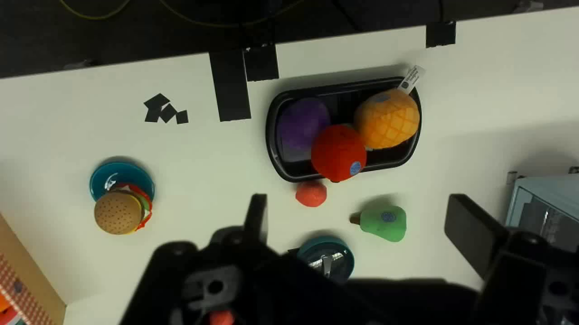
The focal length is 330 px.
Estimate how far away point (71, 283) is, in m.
0.603
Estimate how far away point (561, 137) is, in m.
0.627
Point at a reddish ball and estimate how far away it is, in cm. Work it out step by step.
Location: (312, 192)
Endpoints: (296, 194), (326, 194)
Size in pixels = 326 - 296 = 30 px
Real size: about 5.2 cm
Distance = focal length * real size / size in pixels = 330 * 5.2 / 30 = 57.2 cm
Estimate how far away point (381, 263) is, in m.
0.685
